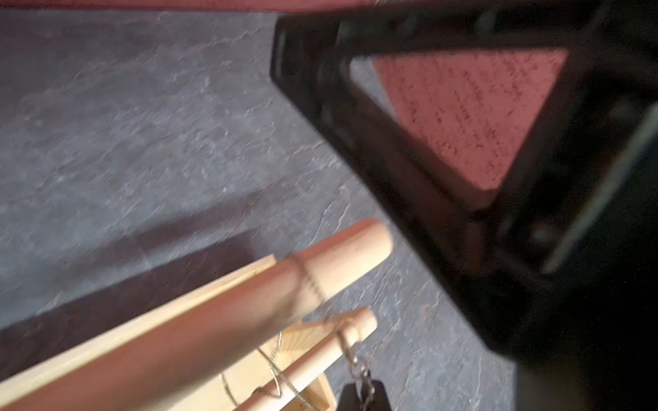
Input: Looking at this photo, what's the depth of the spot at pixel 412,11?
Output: 0.06m
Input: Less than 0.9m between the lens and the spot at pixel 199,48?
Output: Yes
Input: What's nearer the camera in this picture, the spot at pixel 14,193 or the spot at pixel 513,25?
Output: The spot at pixel 513,25
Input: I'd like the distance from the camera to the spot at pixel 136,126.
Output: 0.34m
